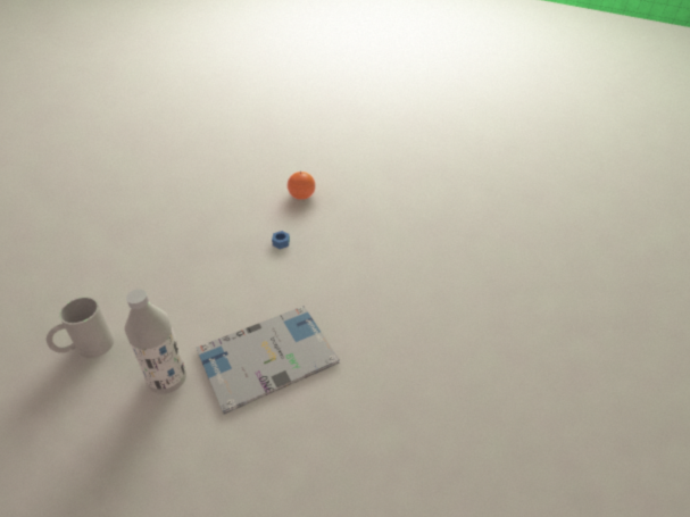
Q: Can you measure the book seen at (x=265, y=358) to the bottle seen at (x=154, y=344) in mm? Just the number.
A: 213
Q: How far from the camera would you say the mug seen at (x=85, y=333) is in mm? Just the number.
A: 914
Q: At what distance from the camera does the book seen at (x=265, y=358) appear in mm? Just the number.
A: 954
Q: What depth would a depth sensor at the camera report for pixel (x=237, y=365) in mm? Just the number.
A: 941
Q: Camera-to-bottle seen at (x=154, y=344) range in mm? Just the number.
A: 817
